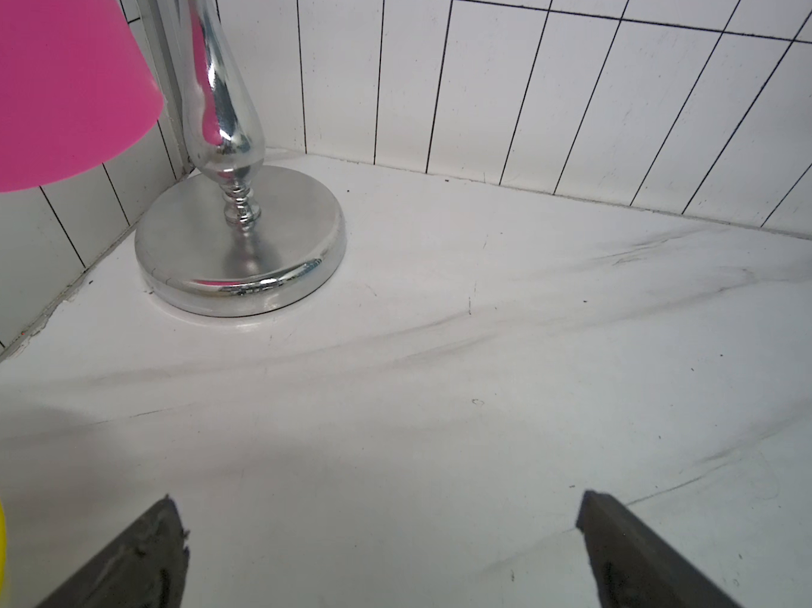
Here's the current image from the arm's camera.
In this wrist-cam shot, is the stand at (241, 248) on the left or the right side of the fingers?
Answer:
left
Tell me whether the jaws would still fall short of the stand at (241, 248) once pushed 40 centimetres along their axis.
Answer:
No
